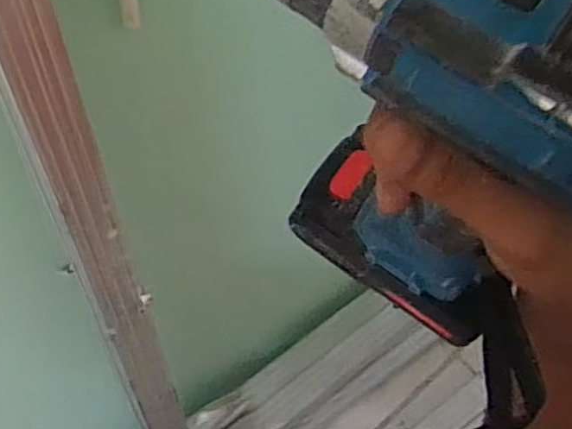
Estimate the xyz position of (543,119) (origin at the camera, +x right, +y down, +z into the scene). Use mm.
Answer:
(67, -25, 168)

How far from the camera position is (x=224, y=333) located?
2.212 ft

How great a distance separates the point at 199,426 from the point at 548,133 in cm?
63.9

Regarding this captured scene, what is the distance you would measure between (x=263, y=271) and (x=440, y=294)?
337 mm

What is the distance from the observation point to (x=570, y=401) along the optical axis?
32.1cm

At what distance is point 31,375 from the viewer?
2.561 ft

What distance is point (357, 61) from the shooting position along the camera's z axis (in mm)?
201

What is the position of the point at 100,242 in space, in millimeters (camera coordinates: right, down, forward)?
(-115, 16, 397)

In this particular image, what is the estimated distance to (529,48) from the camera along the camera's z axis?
0.536ft

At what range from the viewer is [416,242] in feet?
1.000

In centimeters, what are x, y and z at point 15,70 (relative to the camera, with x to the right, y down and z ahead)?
(-12.9, -6.8, 29.0)

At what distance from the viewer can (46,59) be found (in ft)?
0.979

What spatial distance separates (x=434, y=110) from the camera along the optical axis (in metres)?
0.195

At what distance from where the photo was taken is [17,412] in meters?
0.779

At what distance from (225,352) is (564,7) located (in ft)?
1.882
